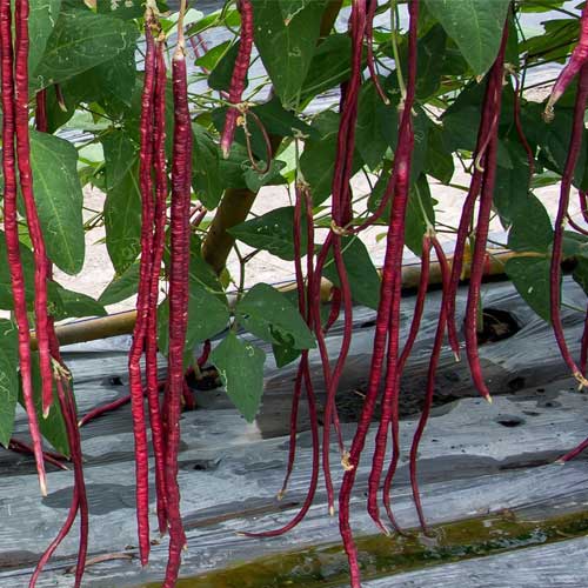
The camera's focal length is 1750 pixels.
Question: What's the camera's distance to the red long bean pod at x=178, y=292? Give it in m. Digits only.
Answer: 1.357

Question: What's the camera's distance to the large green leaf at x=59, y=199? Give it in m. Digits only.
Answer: 1.422

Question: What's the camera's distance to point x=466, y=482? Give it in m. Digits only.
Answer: 1.828

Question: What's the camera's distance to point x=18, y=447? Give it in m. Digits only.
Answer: 1.922

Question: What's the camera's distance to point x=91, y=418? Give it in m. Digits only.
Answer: 2.046

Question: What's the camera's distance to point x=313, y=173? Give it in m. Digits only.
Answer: 1.717

